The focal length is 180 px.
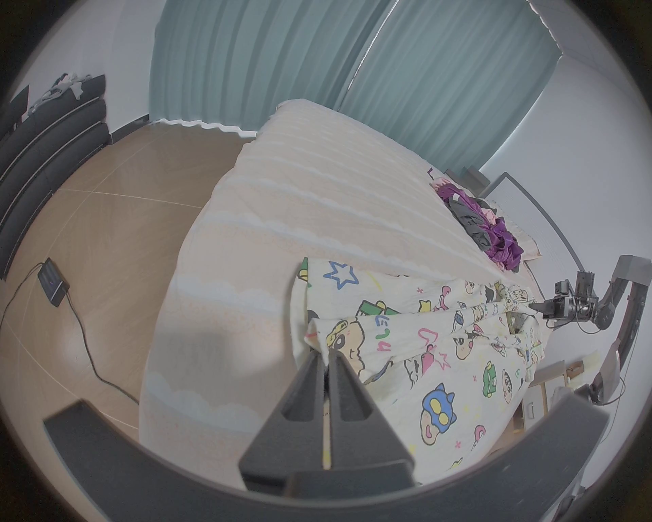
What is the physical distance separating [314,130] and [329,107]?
104.0cm

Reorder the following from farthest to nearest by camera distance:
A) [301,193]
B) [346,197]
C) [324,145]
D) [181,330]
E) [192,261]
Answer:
[324,145]
[346,197]
[301,193]
[192,261]
[181,330]

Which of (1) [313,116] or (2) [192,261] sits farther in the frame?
(1) [313,116]

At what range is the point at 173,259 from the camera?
480mm

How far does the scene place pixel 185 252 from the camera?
13.0 cm

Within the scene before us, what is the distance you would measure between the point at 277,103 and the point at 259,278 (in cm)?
156.3

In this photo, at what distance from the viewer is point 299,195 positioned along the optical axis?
0.690 ft

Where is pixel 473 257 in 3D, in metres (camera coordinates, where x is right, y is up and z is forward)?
(0.349, 0.007, 0.336)

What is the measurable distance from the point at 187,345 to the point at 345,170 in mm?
350

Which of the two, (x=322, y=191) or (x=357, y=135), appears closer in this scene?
(x=322, y=191)

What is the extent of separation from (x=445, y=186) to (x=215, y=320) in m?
0.726

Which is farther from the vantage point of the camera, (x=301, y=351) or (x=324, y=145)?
(x=324, y=145)

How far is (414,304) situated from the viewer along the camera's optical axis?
146mm

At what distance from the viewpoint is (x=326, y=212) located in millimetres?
204

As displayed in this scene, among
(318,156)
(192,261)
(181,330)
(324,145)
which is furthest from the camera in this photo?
(324,145)

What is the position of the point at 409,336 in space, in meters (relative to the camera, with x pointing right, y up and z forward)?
(0.060, -0.055, 0.112)

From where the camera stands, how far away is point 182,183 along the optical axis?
2.215 ft

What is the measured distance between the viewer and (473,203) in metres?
0.502

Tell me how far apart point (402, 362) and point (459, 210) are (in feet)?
1.847

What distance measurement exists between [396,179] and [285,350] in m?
0.469

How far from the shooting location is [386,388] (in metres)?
0.091

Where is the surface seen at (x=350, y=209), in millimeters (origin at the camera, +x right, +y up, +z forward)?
(35, 68, 229)

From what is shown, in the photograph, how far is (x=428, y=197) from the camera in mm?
456
